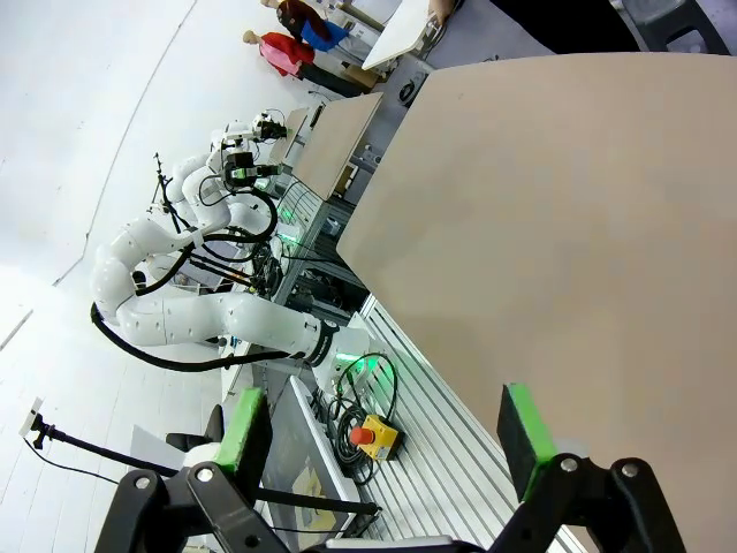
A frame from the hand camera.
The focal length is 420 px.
From where the picture was taken, the spot at [538, 197] is about 0.58 metres away.
In this image, the depth of the spot at [374, 411] is roughly 0.98 metres.
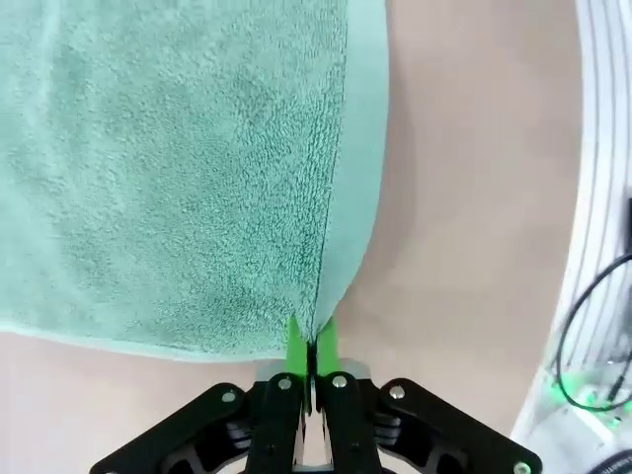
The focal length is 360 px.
From where the picture was taken, the spot at [58, 31] is about 0.13 metres away.
In this image, the depth of the spot at [272, 39] is roughly 0.14 metres.
